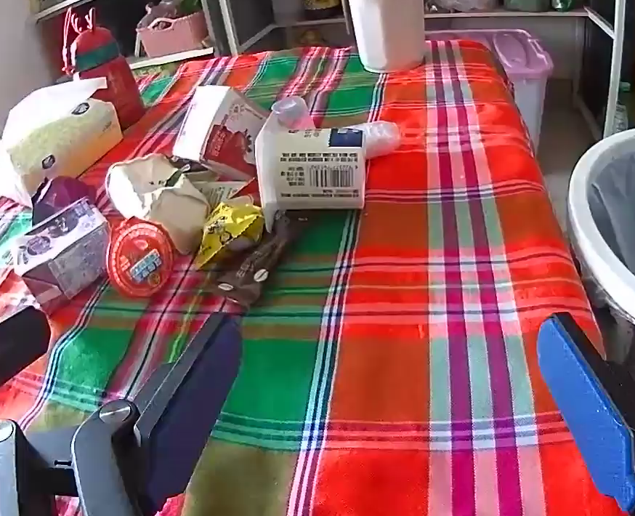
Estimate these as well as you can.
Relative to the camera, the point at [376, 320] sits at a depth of 21.3 cm.
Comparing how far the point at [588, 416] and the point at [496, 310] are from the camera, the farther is the point at [496, 310].
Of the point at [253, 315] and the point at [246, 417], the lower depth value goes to the point at [246, 417].
